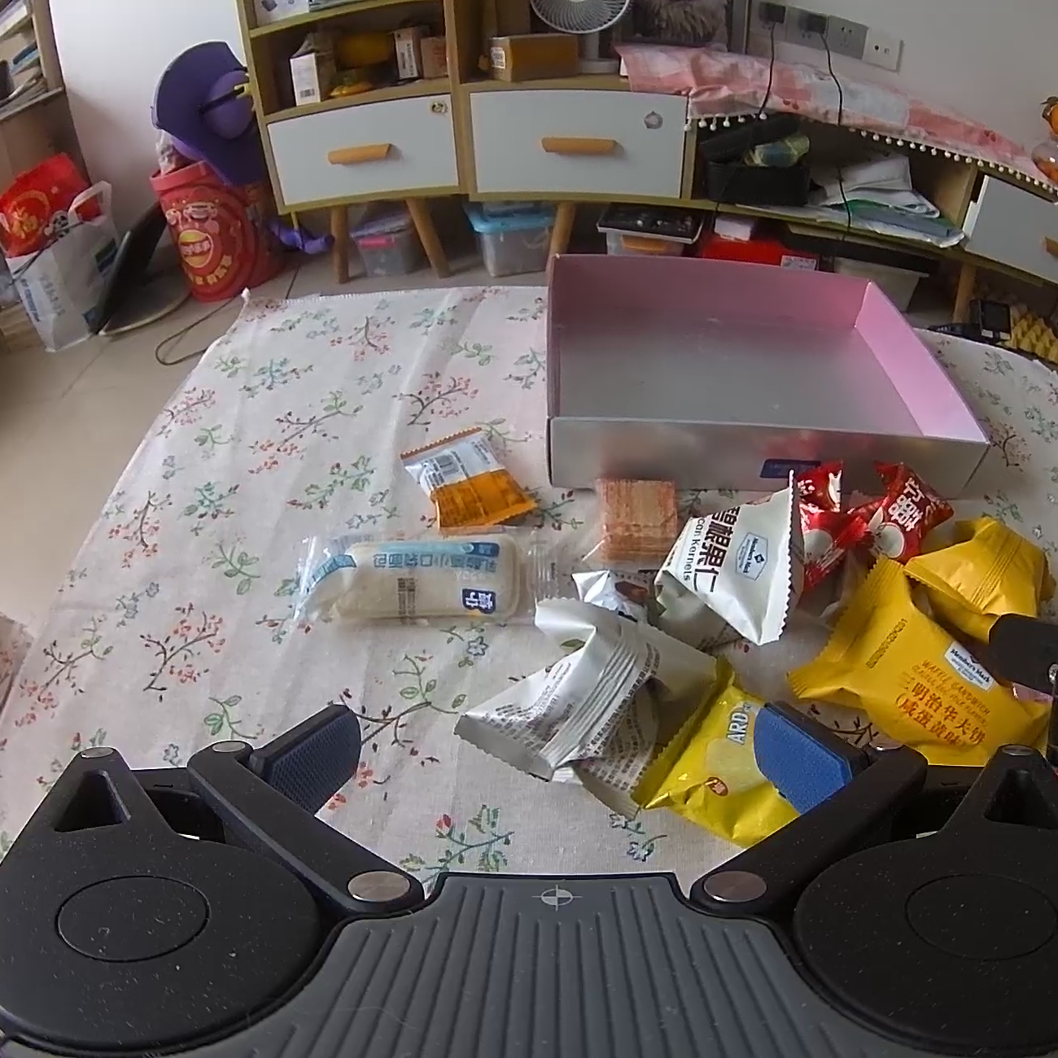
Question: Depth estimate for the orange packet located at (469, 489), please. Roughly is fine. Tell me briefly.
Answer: 0.31 meters, roughly.

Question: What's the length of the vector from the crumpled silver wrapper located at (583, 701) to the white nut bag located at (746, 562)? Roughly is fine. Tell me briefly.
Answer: Just about 0.08 meters.

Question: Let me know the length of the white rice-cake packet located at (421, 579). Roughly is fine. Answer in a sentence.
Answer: It comes to about 0.12 meters.

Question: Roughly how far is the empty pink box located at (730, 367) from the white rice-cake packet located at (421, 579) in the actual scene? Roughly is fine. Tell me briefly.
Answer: 0.25 meters or so.

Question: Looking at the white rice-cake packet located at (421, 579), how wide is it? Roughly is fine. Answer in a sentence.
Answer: I'd put it at 0.04 meters.

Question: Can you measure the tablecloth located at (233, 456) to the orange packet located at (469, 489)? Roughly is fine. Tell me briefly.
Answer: About 0.17 meters.

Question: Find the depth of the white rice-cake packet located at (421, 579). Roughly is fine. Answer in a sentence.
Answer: I'd estimate 0.27 meters.

